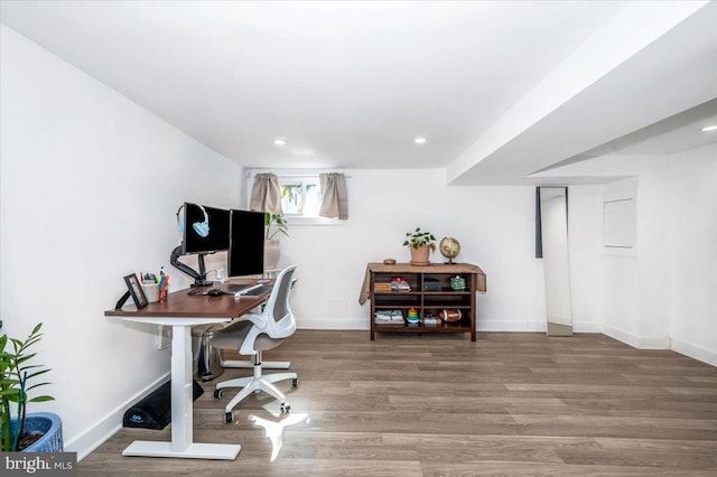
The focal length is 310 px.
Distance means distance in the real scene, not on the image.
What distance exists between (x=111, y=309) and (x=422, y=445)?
211 centimetres

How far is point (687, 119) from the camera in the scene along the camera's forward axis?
243 cm

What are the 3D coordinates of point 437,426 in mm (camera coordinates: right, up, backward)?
(525, -1248, -2092)

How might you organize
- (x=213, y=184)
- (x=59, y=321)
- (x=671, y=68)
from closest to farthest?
(x=671, y=68), (x=59, y=321), (x=213, y=184)

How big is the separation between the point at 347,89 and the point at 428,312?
303cm

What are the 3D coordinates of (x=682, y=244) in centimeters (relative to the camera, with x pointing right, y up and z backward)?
(348, -7, -338)

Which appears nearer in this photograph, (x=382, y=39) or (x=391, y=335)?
(x=382, y=39)

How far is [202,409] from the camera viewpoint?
2301 millimetres

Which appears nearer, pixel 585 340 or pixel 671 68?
pixel 671 68

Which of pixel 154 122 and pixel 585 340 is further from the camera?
pixel 585 340

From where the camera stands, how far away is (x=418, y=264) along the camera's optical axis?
3.95 m

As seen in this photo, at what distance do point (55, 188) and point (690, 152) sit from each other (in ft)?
17.5

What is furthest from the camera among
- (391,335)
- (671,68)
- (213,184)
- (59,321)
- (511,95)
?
(391,335)

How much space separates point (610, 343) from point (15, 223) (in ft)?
17.1

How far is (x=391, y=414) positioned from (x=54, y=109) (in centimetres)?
270

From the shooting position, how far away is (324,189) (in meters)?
4.09

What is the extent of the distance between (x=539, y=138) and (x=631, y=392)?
2185 mm

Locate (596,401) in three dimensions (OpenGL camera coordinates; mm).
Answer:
(1820, -1246, -2404)

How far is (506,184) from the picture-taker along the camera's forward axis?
4.09m

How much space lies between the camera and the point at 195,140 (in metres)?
2.98

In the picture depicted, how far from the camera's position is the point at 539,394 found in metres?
2.51

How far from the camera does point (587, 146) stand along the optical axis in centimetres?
245

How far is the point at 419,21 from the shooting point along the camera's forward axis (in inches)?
52.6
